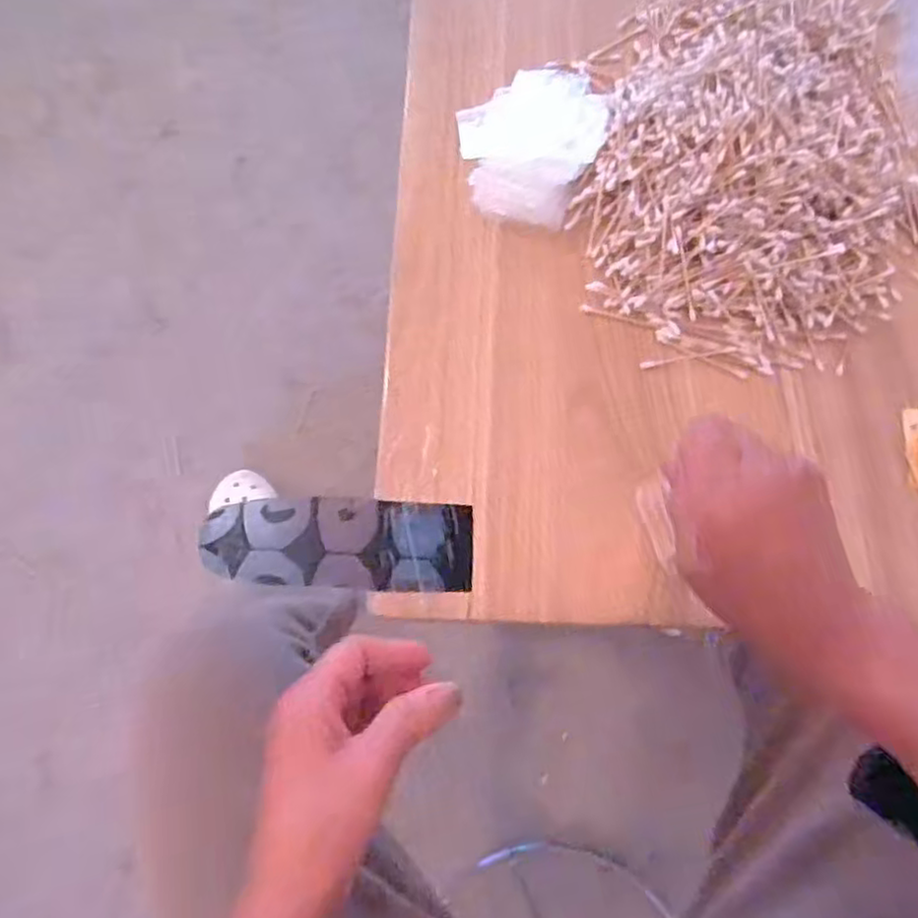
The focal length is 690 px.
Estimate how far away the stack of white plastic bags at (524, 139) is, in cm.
58.9
